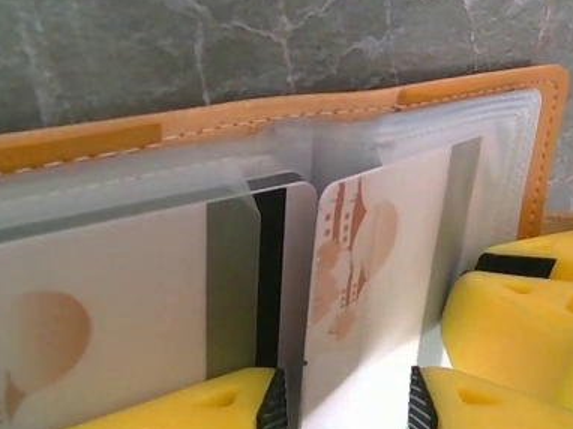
The separation between the fingertips and the pale credit card at (362,249) measures 2.3 cm.
